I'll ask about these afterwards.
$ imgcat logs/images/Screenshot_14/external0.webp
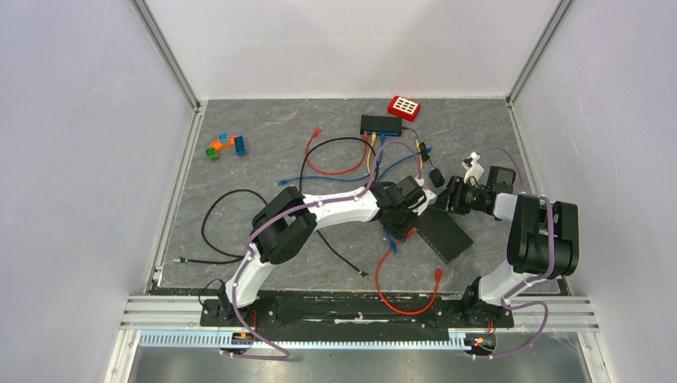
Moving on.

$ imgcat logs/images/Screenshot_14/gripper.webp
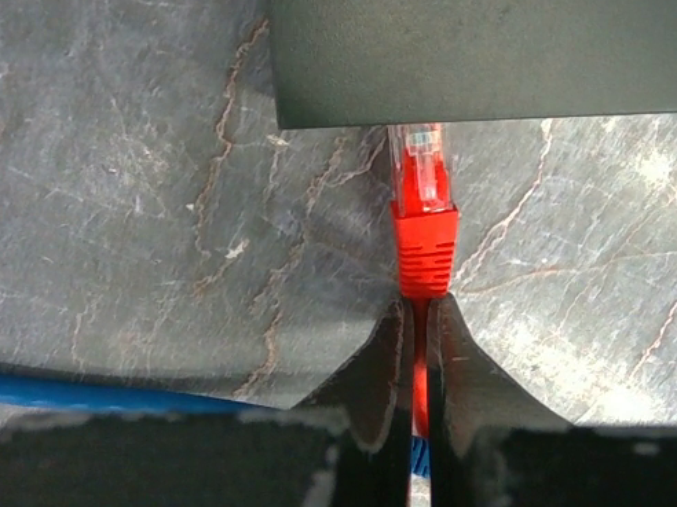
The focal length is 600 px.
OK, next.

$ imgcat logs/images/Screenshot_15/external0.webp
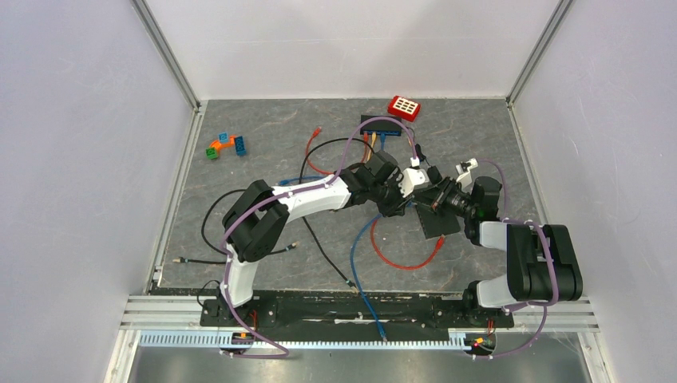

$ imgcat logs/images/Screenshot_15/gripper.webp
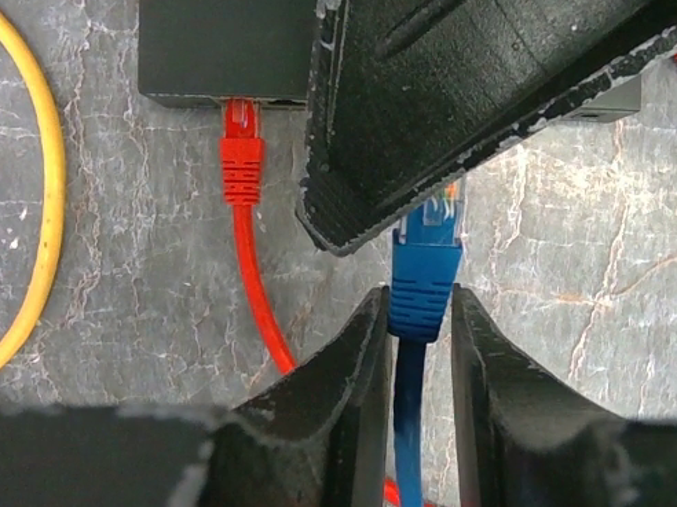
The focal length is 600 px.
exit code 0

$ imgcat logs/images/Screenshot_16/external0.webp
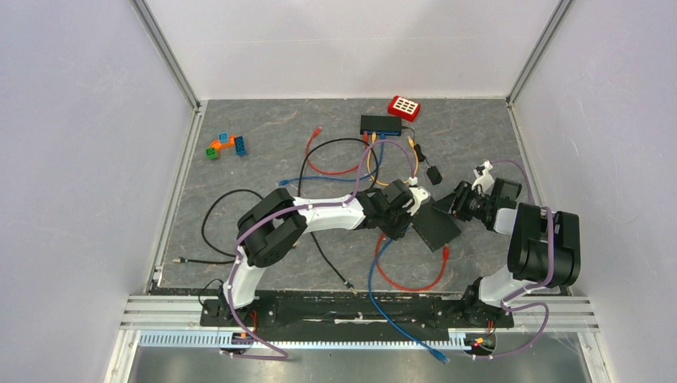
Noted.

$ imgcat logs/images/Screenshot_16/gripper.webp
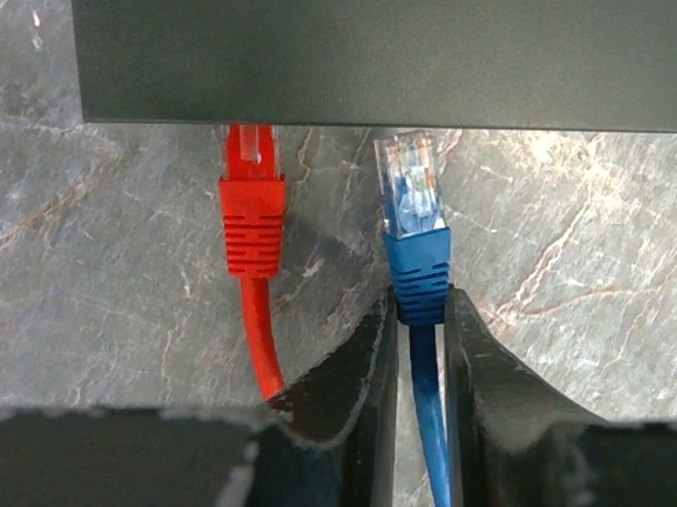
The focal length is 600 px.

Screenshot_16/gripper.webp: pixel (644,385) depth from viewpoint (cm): 16.6
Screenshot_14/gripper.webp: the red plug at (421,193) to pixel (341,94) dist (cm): 2.9
